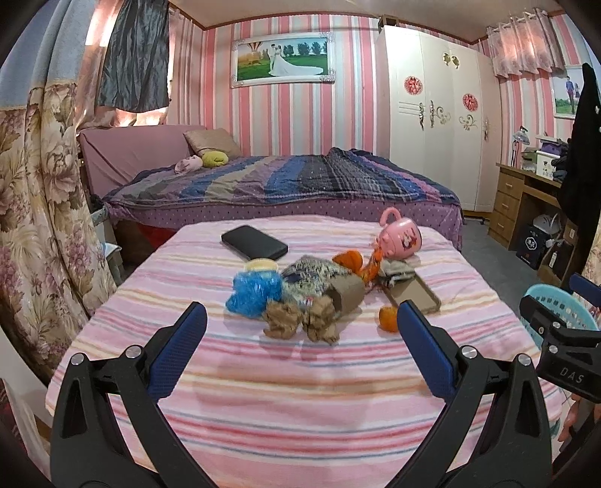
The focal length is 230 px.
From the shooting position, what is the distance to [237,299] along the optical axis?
29.9cm

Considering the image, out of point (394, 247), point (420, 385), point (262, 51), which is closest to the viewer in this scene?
point (420, 385)

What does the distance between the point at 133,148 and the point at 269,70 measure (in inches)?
76.60

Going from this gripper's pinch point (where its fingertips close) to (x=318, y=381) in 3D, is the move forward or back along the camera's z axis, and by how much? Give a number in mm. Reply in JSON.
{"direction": "forward", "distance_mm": 81}

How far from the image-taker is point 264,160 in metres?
2.158

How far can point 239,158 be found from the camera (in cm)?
241.9

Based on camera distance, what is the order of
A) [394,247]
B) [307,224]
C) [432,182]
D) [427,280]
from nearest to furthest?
[427,280], [394,247], [307,224], [432,182]

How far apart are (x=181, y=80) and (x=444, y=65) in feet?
9.952

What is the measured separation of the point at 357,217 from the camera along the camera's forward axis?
1.003 metres

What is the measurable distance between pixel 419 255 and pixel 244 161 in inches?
77.45

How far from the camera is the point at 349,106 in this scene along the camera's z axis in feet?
8.249

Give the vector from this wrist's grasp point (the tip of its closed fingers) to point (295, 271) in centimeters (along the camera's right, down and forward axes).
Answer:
(-0.8, 1.7, 23.6)

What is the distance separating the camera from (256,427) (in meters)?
0.160

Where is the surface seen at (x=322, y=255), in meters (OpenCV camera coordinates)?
(0.044, 0.033, 0.459)

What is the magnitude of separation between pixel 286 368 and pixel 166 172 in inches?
70.19

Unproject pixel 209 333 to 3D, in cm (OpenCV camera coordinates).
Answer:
(-12.1, 12.5, 27.3)

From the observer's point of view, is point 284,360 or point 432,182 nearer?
point 284,360

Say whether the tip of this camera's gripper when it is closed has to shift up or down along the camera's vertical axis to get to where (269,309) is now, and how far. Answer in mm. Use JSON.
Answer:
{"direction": "down", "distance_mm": 50}

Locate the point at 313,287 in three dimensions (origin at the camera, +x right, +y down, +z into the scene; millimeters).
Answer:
(19, 70, 333)

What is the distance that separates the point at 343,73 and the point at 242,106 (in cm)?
136.9

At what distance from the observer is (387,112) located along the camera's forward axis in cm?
211.5

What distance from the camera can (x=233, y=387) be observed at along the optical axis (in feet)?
0.663

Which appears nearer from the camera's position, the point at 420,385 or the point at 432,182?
the point at 420,385

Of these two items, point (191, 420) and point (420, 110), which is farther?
point (420, 110)

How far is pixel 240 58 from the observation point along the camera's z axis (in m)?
2.293

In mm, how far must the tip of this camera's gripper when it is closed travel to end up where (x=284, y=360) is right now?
152

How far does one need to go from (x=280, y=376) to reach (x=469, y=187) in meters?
2.870
